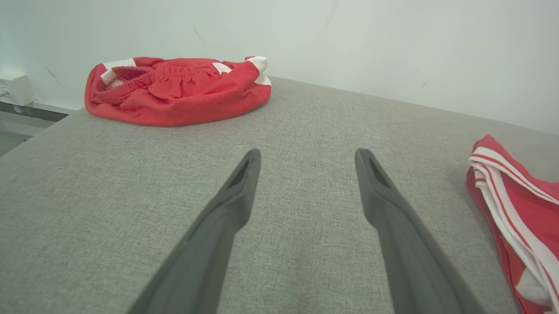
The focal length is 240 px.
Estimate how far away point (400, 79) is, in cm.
60.3
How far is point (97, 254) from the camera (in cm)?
15.7
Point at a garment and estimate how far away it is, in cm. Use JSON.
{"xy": [145, 90], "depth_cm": 27.7}
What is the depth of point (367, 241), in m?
0.194
